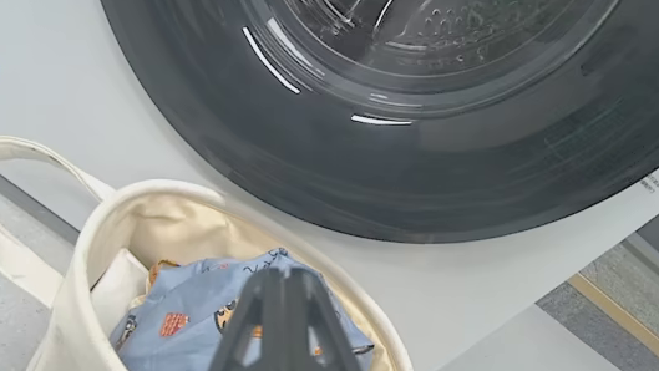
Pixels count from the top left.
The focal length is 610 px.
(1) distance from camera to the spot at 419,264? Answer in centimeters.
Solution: 56.8 centimeters
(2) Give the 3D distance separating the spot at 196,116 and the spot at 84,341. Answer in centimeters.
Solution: 20.8 centimeters
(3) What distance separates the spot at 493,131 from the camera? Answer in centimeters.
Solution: 47.7 centimeters
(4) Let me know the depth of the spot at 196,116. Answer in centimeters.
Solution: 50.2 centimeters
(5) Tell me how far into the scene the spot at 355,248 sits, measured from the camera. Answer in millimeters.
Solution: 574 millimeters
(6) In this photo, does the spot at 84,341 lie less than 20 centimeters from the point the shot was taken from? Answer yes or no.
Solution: no
